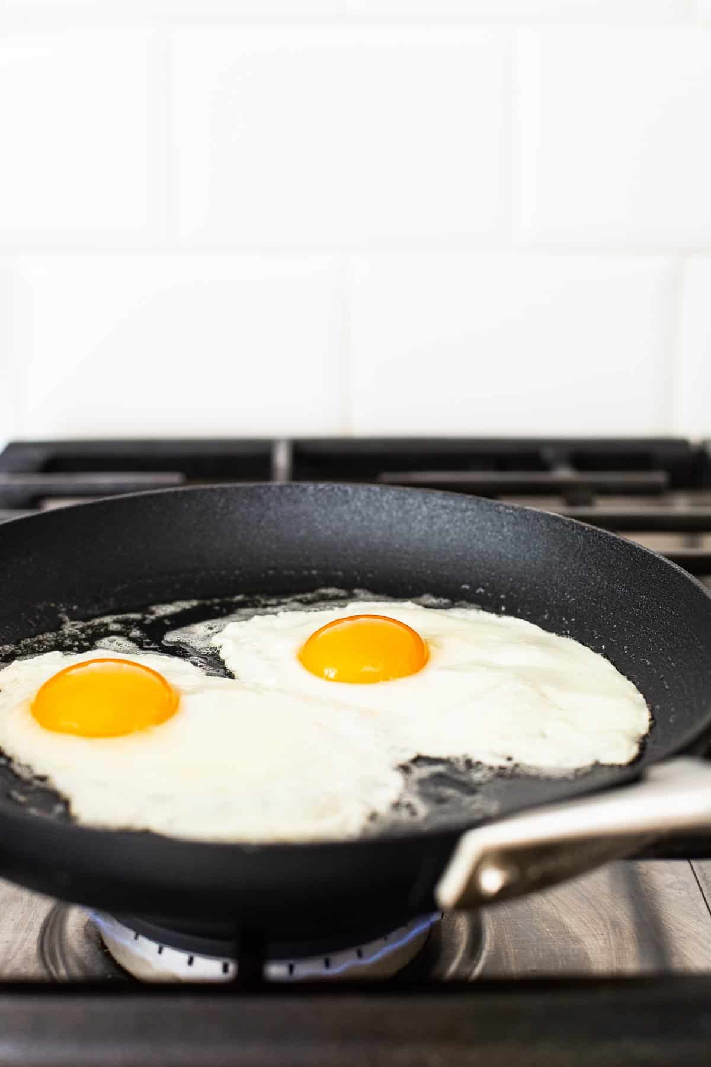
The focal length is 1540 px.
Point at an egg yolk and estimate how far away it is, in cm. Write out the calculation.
Pixel: (105, 699)
Endpoints: (32, 703), (178, 695)
Size in the image = sqrt((178 - 32)**2 + (703 - 695)**2) = 146 px
Actual size ~ 4.0 cm
Distance = focal length * actual size / size in the image = 1540 * 4.0 / 146 = 42.2 cm
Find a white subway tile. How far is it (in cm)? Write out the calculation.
Pixel: (341, 136)
Endpoints: (178, 139), (504, 133)
Size in the image = sqrt((504 - 178)**2 + (139 - 133)**2) = 326 px
Actual size ~ 13.7 cm
Distance = focal length * actual size / size in the image = 1540 * 13.7 / 326 = 64.7 cm
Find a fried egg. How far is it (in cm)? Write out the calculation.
Pixel: (445, 684)
Endpoints: (215, 636), (647, 722)
Size in the image = sqrt((647 - 215)**2 + (722 - 636)**2) = 440 px
Actual size ~ 13.0 cm
Distance = focal length * actual size / size in the image = 1540 * 13.0 / 440 = 45.5 cm
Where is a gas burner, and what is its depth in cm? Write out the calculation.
Pixel: (192, 961)
Endpoints: (38, 952), (480, 955)
Size in the image = sqrt((480 - 38)**2 + (955 - 952)**2) = 442 px
Actual size ~ 11.4 cm
Distance = focal length * actual size / size in the image = 1540 * 11.4 / 442 = 39.7 cm
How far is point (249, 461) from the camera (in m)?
0.65
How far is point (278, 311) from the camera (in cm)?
66.3
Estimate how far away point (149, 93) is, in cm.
63.9
